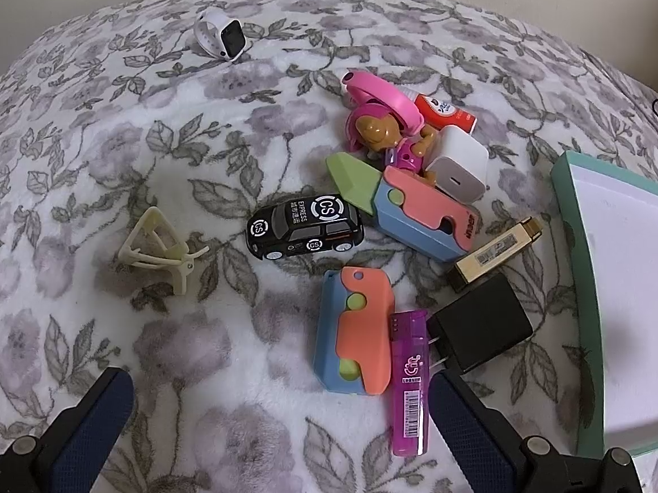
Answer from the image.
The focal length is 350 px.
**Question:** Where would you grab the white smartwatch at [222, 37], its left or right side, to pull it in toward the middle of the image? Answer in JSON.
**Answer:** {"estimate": "right"}

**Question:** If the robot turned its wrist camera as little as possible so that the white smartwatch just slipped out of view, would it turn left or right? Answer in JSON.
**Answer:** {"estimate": "right"}

